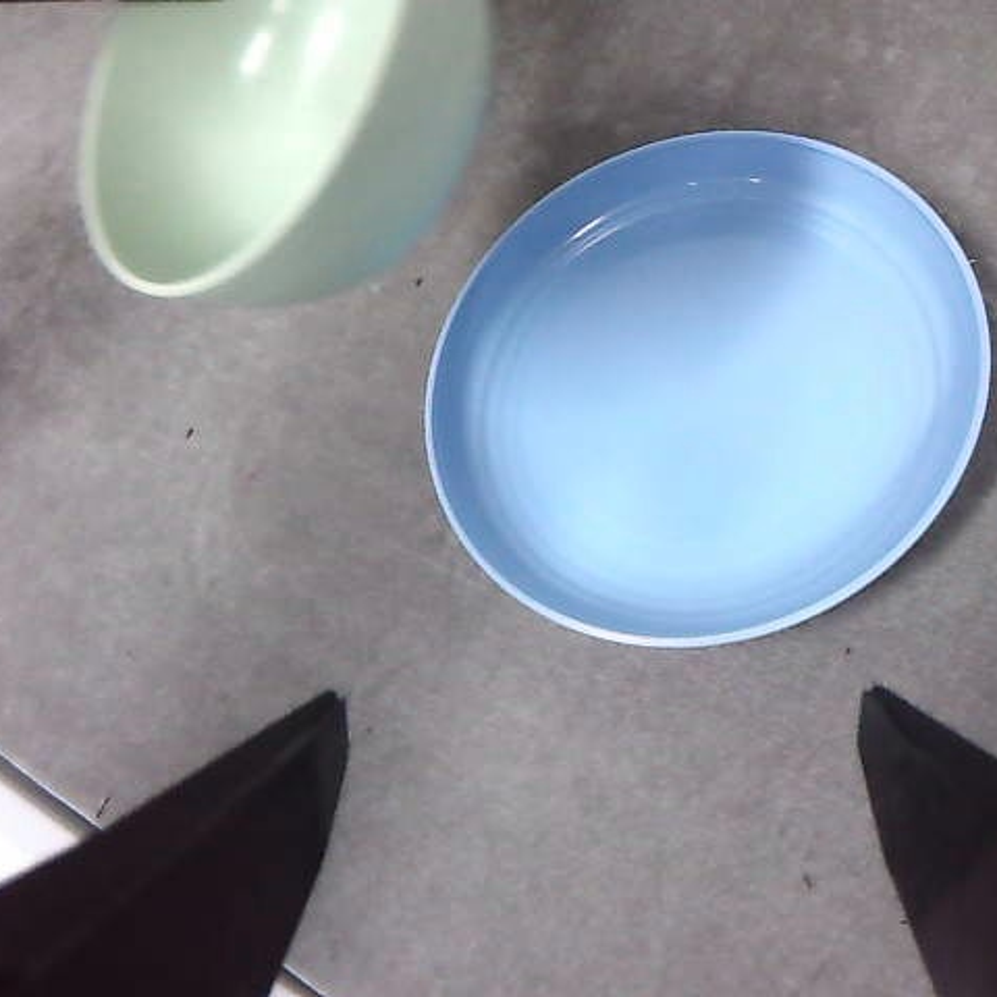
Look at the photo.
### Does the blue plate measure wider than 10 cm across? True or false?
True.

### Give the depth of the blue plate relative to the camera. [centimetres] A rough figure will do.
35

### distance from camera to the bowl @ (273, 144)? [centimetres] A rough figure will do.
33

